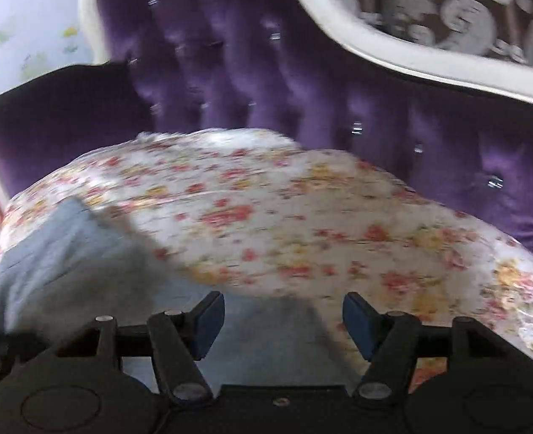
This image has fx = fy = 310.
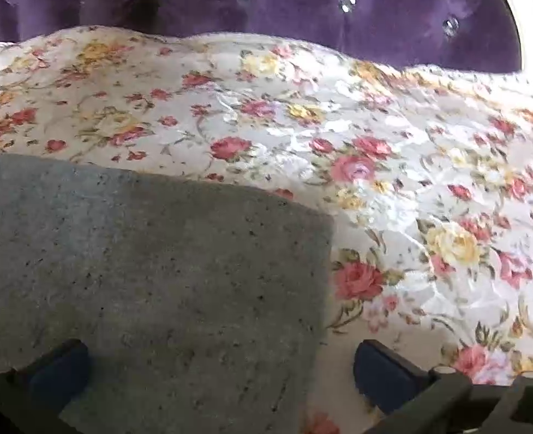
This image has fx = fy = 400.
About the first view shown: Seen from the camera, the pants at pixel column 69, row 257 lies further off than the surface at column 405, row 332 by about 18 cm.
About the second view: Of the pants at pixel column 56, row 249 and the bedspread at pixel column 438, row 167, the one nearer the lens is the pants.
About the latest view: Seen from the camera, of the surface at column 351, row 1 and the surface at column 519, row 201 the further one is the surface at column 351, row 1.
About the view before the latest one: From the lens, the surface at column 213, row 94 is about 54 cm away.
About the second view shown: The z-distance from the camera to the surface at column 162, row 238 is 16 cm.
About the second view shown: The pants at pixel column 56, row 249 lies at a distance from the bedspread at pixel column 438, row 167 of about 22 cm.
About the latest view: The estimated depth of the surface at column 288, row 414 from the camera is 12 cm.
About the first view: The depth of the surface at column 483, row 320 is 20 cm.
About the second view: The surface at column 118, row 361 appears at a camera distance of 12 cm.
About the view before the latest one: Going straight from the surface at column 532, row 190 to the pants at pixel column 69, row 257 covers 46 cm.
